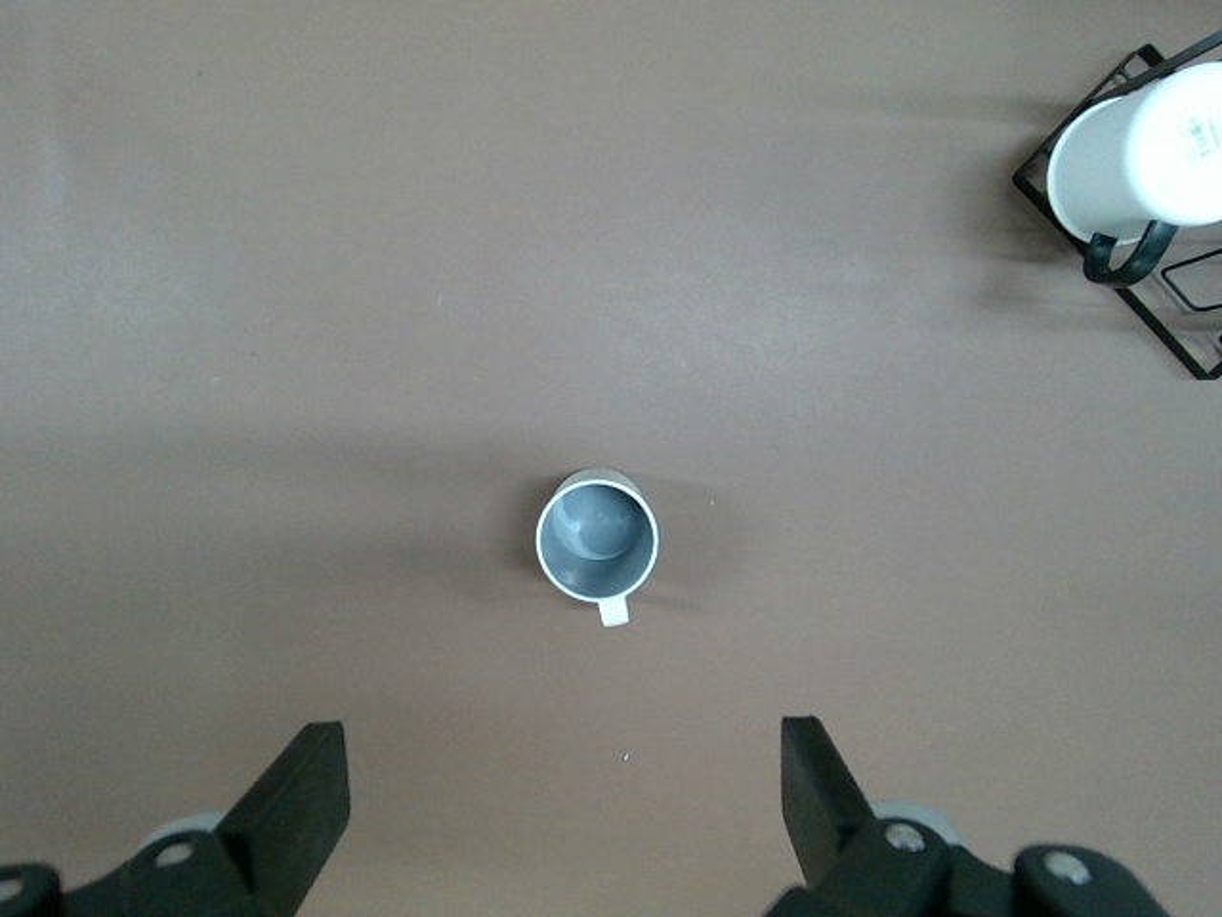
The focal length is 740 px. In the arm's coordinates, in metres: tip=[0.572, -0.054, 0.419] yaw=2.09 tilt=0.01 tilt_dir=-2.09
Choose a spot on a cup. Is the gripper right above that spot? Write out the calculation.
Cup: at (596, 535)
Where the gripper would land: (601, 483)
Offset right in the image: about -0.004 m
Offset up in the image: about -0.041 m
Image right, in the arm's axes = (cos(yaw), sin(yaw)) = (cos(2.09), sin(2.09)) = (-0.496, 0.868)
Image up, in the arm's axes = (-sin(yaw), cos(yaw)) = (-0.868, -0.496)
Move = offset right * image right + offset up * image up = -0.004 * (-0.496, 0.868) + (-0.041) * (-0.868, -0.496) = (0.038, 0.017) m
Target = tip + move = (0.572, -0.054) + (0.038, 0.017) = (0.610, -0.037) m
Length of the move = sqrt(0.038^2 + 0.017^2) = 0.042 m
Lined up (within 0.02 m)? 0.042 >= 0.02, so no
